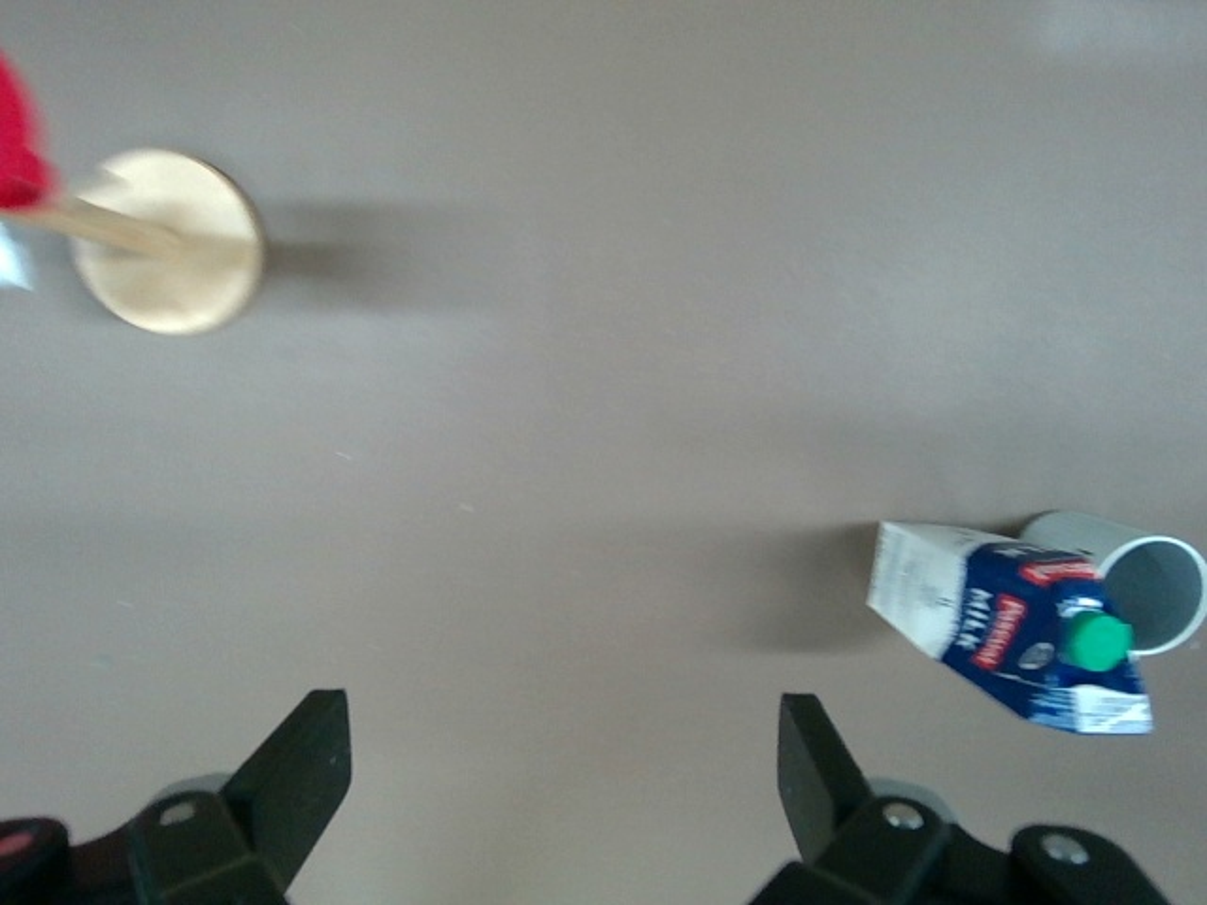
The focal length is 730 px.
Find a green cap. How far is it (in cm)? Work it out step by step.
Pixel: (1096, 641)
Edges: (1068, 630), (1127, 654)
Span in pixels = √((1127 - 1068)² + (654 - 630)²) = 64 px
Physical span ≈ 3.5 cm
Depth = focal length · physical span / span in pixels = 730 · 3.5 / 64 = 39.9 cm
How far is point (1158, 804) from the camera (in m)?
0.621
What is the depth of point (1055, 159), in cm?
54.2
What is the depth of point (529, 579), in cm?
57.0
